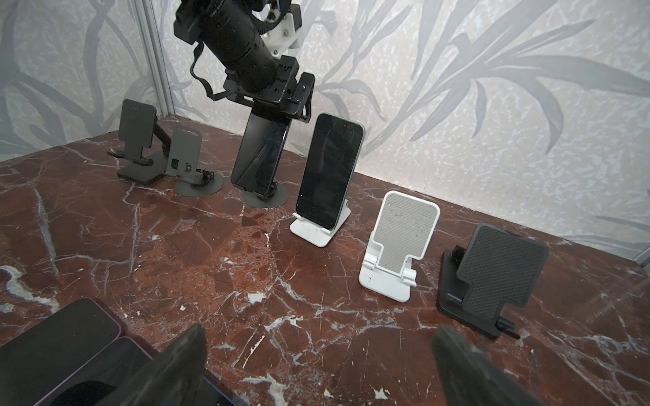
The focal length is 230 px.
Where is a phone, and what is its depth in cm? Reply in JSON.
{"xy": [337, 138], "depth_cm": 30.9}
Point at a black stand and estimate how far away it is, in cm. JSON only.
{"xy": [491, 274], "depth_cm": 25.7}
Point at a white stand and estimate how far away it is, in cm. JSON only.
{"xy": [305, 229], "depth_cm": 36.1}
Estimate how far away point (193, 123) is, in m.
0.658
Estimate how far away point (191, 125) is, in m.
0.650
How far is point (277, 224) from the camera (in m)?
0.376
